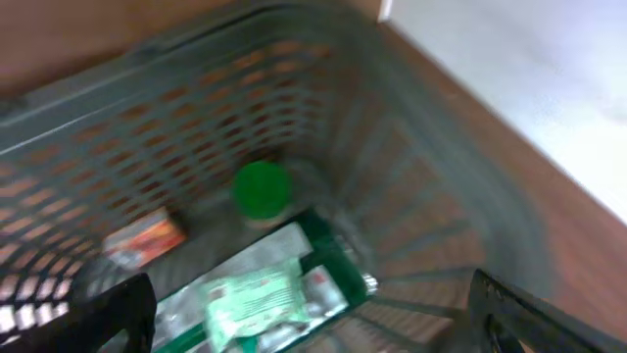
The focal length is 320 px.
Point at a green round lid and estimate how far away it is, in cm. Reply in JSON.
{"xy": [262, 182], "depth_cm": 38.9}
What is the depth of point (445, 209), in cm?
25.0
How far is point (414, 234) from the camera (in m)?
0.308
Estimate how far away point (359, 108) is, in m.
0.291
